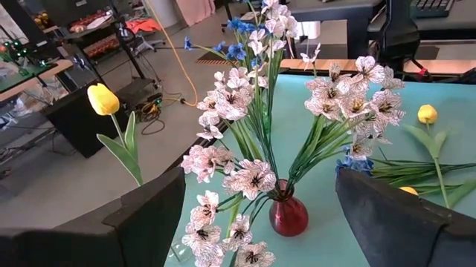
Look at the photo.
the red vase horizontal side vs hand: right
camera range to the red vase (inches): 15.8
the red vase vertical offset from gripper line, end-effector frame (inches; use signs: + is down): +8.1
